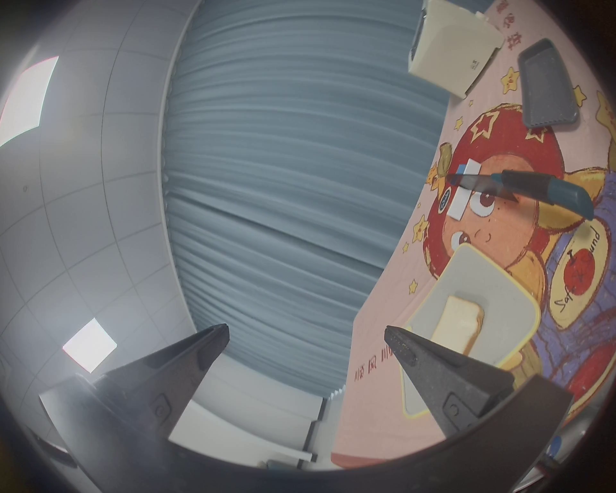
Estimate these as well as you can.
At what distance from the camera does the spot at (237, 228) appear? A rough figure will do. 1.3m
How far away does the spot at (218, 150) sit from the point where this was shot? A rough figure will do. 1.1m
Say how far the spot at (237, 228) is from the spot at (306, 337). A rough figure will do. 1.3m
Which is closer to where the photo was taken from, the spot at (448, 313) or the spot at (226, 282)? the spot at (448, 313)
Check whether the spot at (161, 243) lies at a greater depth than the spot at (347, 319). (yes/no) yes
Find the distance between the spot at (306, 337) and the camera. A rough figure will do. 1.7m
